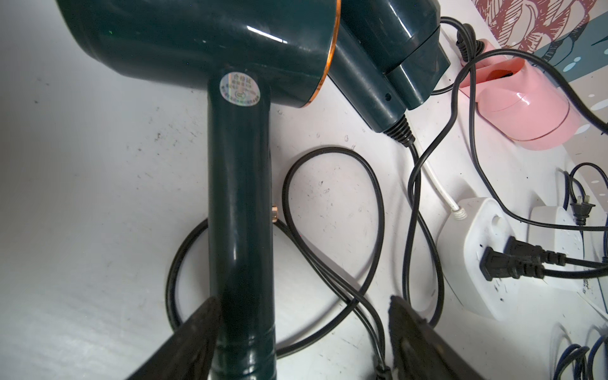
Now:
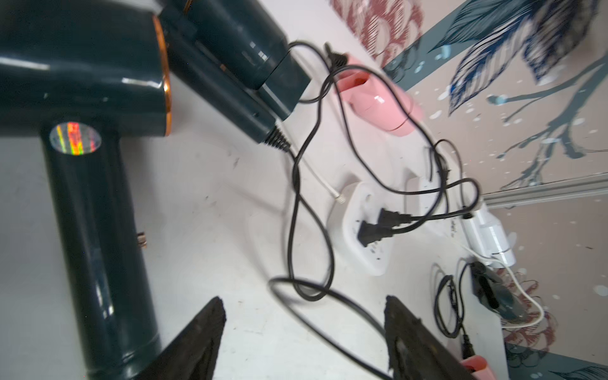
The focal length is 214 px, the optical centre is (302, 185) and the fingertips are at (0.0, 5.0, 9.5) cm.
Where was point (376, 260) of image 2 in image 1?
[499, 300]
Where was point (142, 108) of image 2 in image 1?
[303, 69]
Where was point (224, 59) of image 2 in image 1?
[358, 30]
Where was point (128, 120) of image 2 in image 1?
[285, 80]
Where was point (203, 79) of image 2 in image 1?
[337, 50]
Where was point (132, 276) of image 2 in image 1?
[264, 249]
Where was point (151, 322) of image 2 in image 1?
[272, 309]
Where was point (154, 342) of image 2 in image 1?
[271, 333]
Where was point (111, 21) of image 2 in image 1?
out of view
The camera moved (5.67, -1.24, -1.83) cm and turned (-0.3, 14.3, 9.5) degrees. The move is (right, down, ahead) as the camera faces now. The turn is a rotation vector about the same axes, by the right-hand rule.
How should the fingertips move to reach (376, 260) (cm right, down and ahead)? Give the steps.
Match in image 1: (499, 300)
Lens distortion: small
Corrected for the turn = (499, 300) rotated by (0.3, -14.3, -9.5) degrees = (430, 255)
Disparity in x = 430 - 376 = 54 px
Pixels from centre = 430 - 302 = 128 px
Depth = (focal length * move right - pixels from centre * move ahead) / disparity = (214 * 5.67 - 128 * (-1.83)) / 54 = (1213.38 - (-234.24)) / 54 = 1447.62 / 54 = 26.8 cm
Right of the camera ≈ 9.3 cm
Down from the camera ≈ 8.7 cm
Offset = (right, down, depth) - fingertips = (9.3, 8.7, 26.8) - (0.0, 5.0, 9.5) = (9.3, 3.7, 17.3) cm
Between the fingers? no
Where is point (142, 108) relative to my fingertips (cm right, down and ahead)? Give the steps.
Match in image 1: (303, 69)
Lens distortion: small
Corrected for the turn = (303, 69) rotated by (0.3, -14.3, -9.5) degrees = (228, 69)
Disparity in x = 228 - 142 = 86 px
Pixels from centre = 228 - 302 = -74 px
Depth = (focal length * move right - pixels from centre * move ahead) / disparity = (214 * 5.67 - (-74) * (-1.83)) / 86 = (1213.38 - 135.42) / 86 = 1077.96 / 86 = 12.5 cm
Right of the camera ≈ -9.4 cm
Down from the camera ≈ -4.3 cm
Offset = (right, down, depth) - fingertips = (-9.4, -4.3, 12.5) - (0.0, 5.0, 9.5) = (-9.4, -9.3, 3.0) cm
Between the fingers? no
